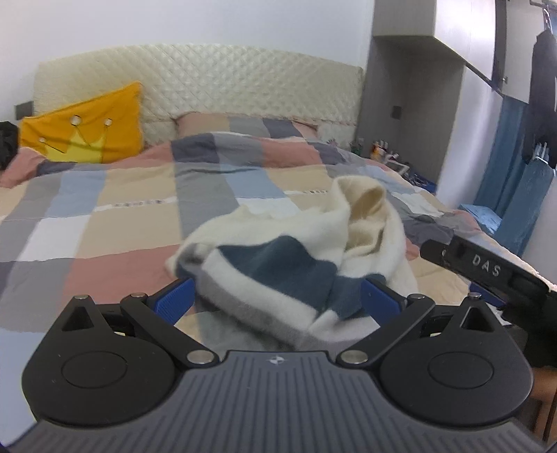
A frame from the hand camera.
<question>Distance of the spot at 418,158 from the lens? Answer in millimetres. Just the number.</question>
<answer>1405</answer>
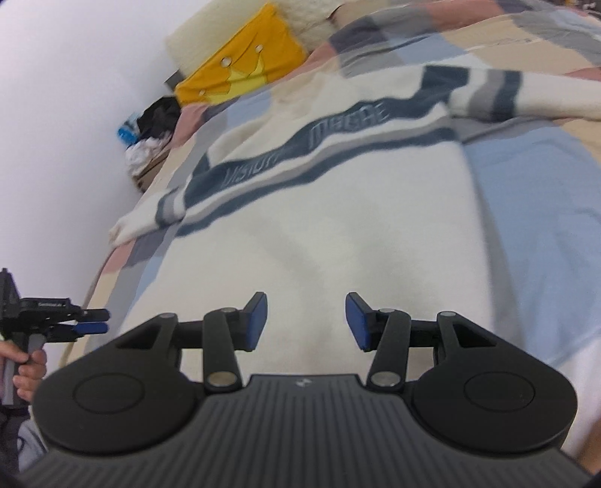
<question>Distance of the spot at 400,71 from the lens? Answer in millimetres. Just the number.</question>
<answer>425</answer>
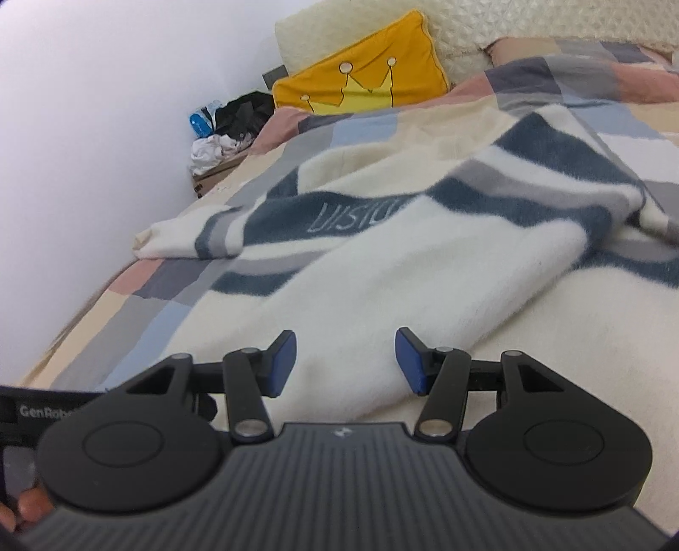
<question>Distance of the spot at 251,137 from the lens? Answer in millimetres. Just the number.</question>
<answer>1197</answer>
